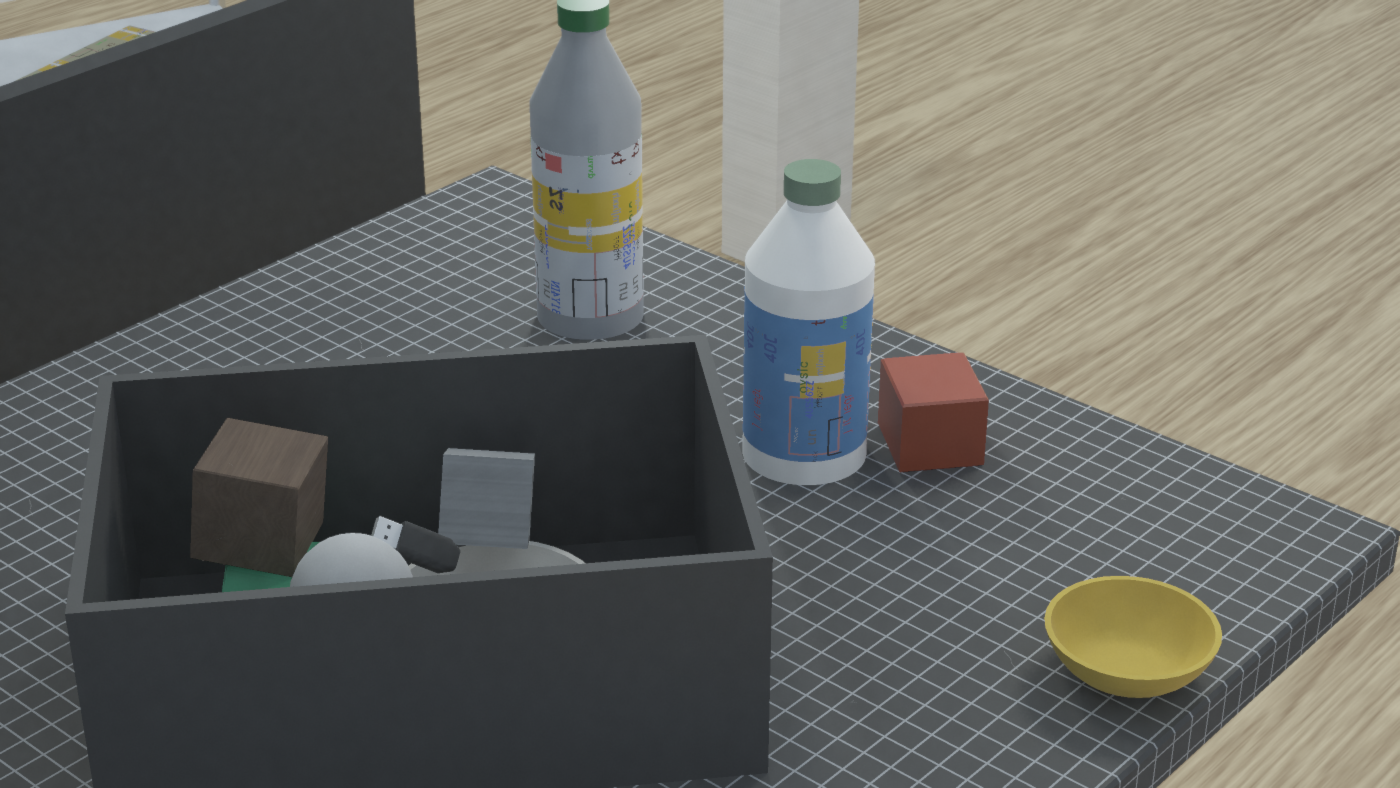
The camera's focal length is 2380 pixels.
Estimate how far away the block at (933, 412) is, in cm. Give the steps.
Physical size: about 6.5 cm
Endpoints: (929, 355), (937, 468)
Apparent size = sqrt((937 - 929)^2 + (468 - 355)^2) = 113 px
Distance = focal length * physical size / apparent size = 2380 * 6.5 / 113 = 136.9 cm
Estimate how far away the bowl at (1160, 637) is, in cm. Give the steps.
Physical size: about 8.2 cm
Endpoints: (1048, 637), (1221, 637)
Apparent size = 1221 - 1048 = 173 px
Distance = focal length * physical size / apparent size = 2380 * 8.2 / 173 = 112.8 cm
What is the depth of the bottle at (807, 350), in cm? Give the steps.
Physical size: about 18.0 cm
Endpoints: (804, 484), (812, 159)
Apparent size = sqrt((812 - 804)^2 + (484 - 159)^2) = 325 px
Distance = focal length * physical size / apparent size = 2380 * 18.0 / 325 = 131.8 cm
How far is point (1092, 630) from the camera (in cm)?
117.4
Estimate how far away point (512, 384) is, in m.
1.191
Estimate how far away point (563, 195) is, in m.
1.394
